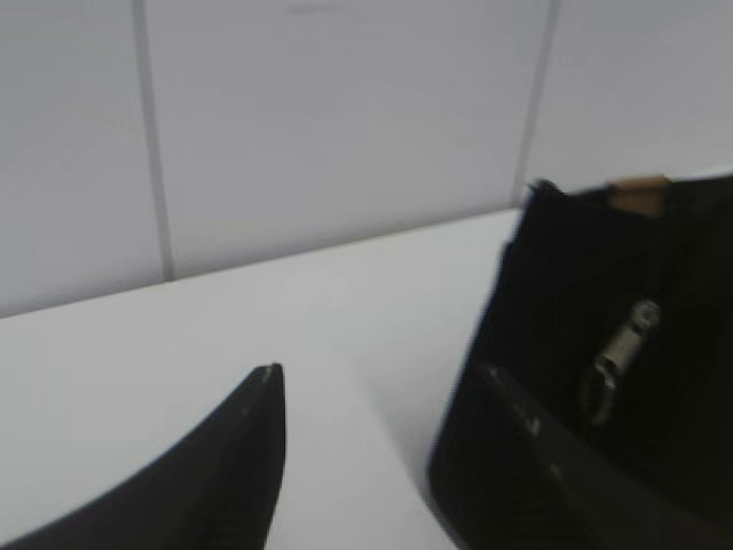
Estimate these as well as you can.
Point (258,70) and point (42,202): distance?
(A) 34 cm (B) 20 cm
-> B
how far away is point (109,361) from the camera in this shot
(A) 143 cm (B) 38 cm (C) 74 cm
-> B
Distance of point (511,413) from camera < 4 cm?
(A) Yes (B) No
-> B
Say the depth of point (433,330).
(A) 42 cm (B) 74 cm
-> A
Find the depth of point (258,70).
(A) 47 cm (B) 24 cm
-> A
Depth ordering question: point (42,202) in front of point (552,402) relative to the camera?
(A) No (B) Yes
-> A
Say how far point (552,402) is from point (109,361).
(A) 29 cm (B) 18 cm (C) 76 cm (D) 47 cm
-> A
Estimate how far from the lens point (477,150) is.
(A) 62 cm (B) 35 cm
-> A
